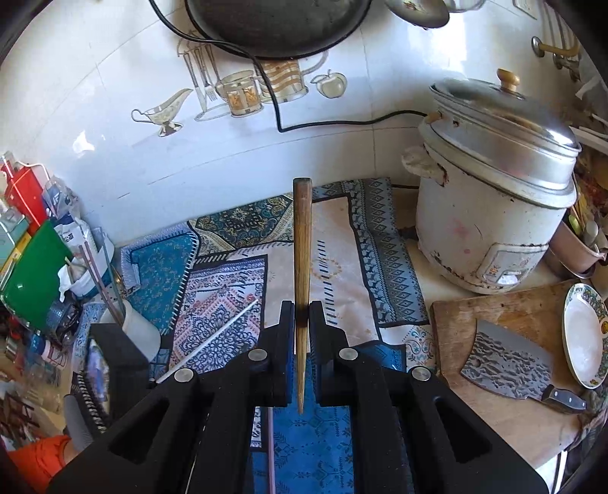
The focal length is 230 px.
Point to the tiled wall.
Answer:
(114, 114)

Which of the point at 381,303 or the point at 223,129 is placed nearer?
the point at 381,303

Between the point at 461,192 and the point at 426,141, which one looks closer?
the point at 461,192

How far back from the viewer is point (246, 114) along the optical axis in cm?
32.5

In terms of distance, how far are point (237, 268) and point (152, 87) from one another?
37.2 centimetres

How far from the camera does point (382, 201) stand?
393 mm

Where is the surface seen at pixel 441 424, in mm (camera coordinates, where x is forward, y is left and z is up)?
(41, -39, -47)

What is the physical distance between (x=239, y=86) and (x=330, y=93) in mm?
141

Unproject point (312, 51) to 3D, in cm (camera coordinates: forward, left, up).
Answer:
(23.4, -2.1, 27.3)

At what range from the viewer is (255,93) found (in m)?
0.299

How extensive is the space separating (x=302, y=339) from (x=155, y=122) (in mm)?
422

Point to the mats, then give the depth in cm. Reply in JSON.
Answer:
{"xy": [212, 315], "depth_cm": 37.0}

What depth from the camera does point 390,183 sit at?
0.400m

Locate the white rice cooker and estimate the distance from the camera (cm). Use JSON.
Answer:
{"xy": [490, 212], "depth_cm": 18.5}

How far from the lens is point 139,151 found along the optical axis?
34.9 centimetres

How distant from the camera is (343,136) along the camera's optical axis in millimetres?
356

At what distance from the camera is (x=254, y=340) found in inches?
12.80

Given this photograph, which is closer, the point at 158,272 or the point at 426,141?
the point at 426,141

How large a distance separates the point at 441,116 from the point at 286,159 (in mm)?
266

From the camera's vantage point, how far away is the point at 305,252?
100 millimetres
